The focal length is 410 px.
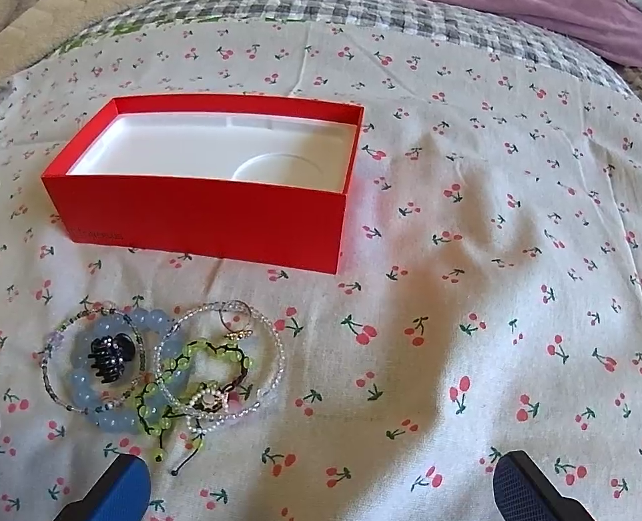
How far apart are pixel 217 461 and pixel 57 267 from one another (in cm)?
15.9

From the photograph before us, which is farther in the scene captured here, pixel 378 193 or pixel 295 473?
pixel 378 193

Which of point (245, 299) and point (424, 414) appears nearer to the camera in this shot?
point (424, 414)

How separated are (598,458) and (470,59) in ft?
1.208

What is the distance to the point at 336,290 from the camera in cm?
21.8

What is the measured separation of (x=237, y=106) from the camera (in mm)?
253

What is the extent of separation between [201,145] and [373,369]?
171 millimetres

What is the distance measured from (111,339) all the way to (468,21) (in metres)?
0.505

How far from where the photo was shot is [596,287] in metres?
0.222

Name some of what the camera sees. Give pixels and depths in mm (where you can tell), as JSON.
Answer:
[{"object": "open red box", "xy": [215, 209], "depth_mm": 202}, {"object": "green bead bracelet", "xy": [188, 355]}, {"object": "cherry-print bedspread", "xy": [522, 336], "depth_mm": 192}, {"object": "pale blue bead bracelet", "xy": [93, 395]}]

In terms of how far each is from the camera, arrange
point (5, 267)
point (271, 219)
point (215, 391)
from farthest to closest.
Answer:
point (5, 267), point (271, 219), point (215, 391)

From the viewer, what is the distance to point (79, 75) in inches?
15.45

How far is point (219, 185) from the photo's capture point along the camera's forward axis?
0.190m

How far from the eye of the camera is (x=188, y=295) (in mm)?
213

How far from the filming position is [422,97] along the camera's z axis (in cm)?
35.6

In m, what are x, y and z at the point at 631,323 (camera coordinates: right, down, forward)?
(0.201, 0.030, 0.210)

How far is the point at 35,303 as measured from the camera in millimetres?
206

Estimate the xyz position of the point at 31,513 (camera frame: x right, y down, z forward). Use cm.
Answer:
(-14.2, 11.2, 13.3)
